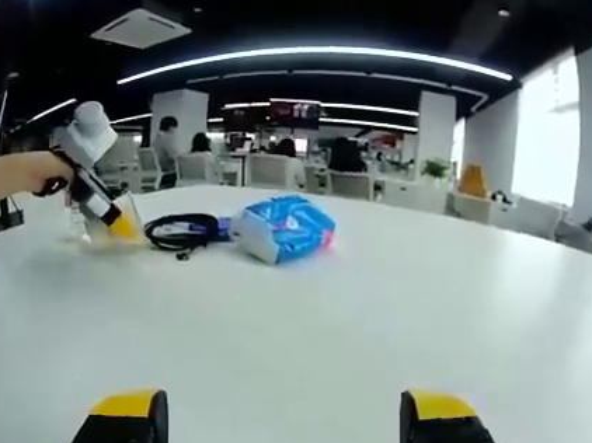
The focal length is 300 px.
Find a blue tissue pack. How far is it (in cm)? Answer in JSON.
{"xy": [286, 229], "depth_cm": 42.5}
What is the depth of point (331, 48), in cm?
348.1
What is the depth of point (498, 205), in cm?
245.6
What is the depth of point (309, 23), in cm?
312.2
